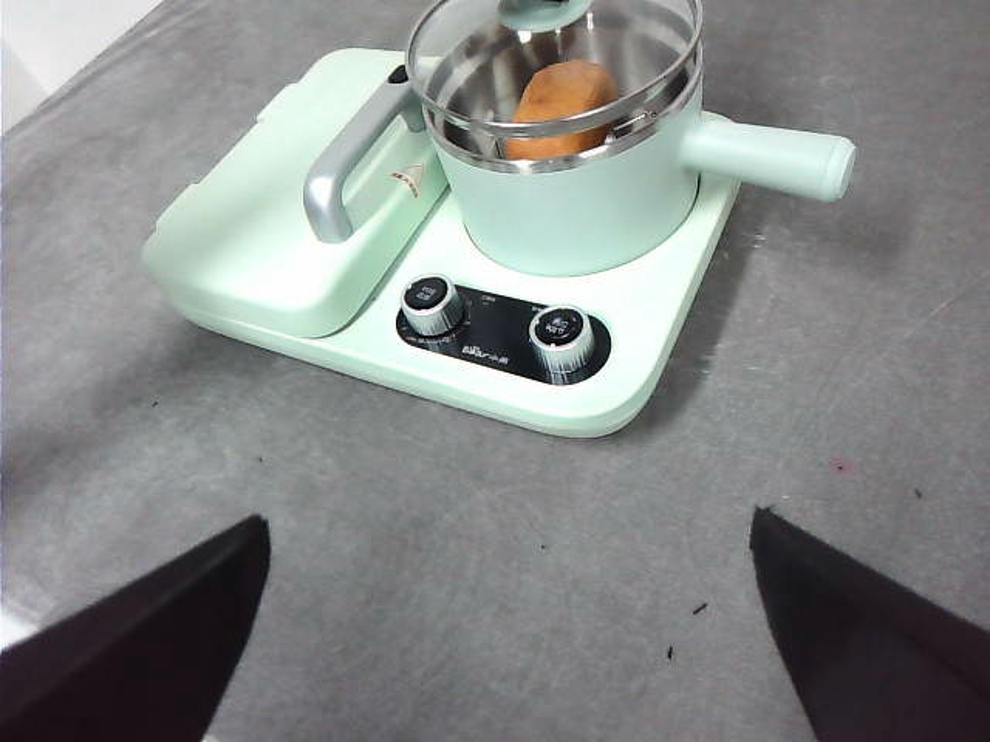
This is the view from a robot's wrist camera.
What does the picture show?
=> A mint-green countertop cooker with two knobs sits on a grey surface, its lidded pot holding an orange-brown item, with dark gripper fingers at the lower edges.
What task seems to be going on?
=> Probably cooking food in a pot.
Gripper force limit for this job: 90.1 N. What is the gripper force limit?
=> The gripper force limit is 90.1 N.
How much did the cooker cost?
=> I can't tell its price from the photo.
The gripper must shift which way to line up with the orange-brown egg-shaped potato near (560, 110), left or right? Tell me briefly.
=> I'm going with right.
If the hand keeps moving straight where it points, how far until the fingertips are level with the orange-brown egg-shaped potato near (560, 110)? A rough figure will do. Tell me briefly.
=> Close to 29cm.
